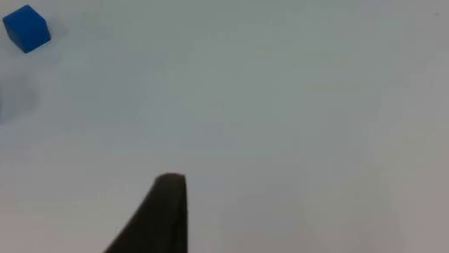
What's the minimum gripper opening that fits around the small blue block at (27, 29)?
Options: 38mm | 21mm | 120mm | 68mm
38mm
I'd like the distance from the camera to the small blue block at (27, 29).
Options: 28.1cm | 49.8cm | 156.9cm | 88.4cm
49.8cm
